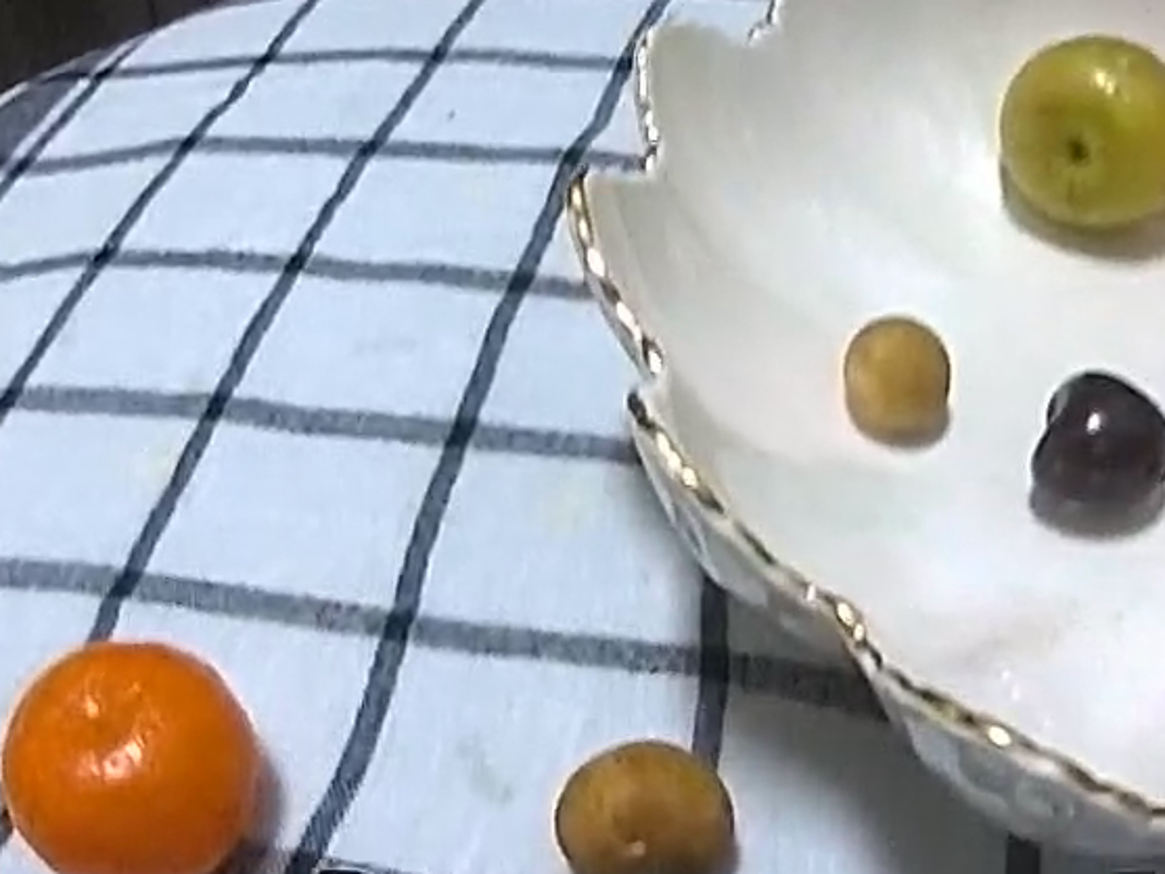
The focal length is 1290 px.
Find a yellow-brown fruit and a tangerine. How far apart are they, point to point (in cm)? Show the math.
Yellow-brown fruit: at (896, 379), depth ≈ 24.9 cm
Tangerine: at (136, 772), depth ≈ 18.4 cm
Difference in the image plane ≈ 14.2 cm
Depth difference = 24.9 - 18.4 = 6.5 cm
Straight-line distance = √(difference in the image plane² + depth difference²) = √(14.2² + 6.5²) = 15.6 cm
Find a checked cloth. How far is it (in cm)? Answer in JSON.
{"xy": [212, 488], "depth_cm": 26.1}
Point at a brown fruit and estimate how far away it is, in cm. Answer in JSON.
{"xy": [647, 814], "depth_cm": 19.0}
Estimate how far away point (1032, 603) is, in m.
0.233
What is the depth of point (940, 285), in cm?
29.3
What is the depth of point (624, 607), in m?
0.242
